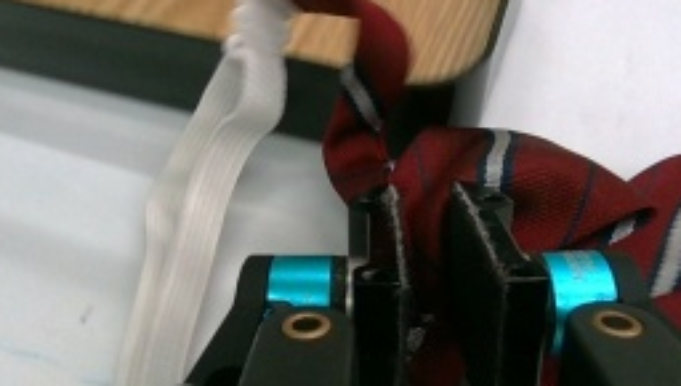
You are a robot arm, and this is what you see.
Input: Check whether the point at 206,147 lies at a greater depth than the point at 589,51.
Output: no
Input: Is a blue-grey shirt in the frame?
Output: no
